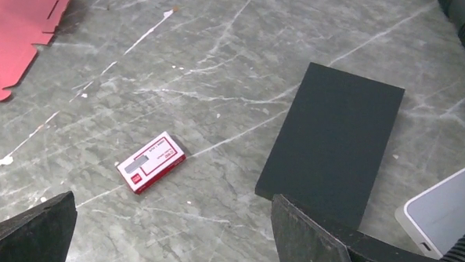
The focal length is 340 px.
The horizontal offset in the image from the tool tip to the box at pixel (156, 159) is 2.8 cm left.
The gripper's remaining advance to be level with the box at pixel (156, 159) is 15.9 cm.
